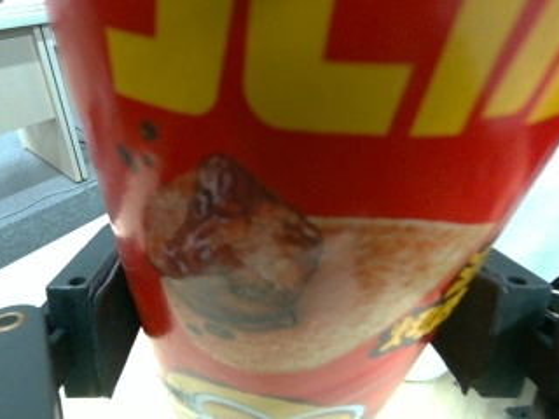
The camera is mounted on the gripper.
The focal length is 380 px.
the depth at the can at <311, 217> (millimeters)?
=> 45 millimeters
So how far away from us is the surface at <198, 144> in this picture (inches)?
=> 1.6 inches
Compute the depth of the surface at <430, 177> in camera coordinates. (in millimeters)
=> 44 millimeters
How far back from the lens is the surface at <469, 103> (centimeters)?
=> 3.9 centimeters
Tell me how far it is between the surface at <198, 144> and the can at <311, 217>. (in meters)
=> 0.016 meters
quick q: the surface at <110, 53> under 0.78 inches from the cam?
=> No
